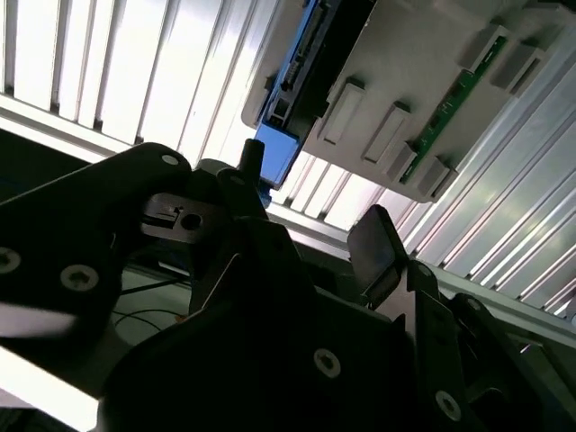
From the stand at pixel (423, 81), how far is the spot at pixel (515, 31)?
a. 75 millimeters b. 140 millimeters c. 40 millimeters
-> a
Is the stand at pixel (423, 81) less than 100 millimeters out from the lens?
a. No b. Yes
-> a
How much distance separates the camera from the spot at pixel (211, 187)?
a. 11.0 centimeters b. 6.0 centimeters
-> a
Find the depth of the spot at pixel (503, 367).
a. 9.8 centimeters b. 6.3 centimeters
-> a
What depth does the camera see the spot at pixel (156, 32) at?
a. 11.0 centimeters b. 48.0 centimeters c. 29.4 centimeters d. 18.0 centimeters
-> c
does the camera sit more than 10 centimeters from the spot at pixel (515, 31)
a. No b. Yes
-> b
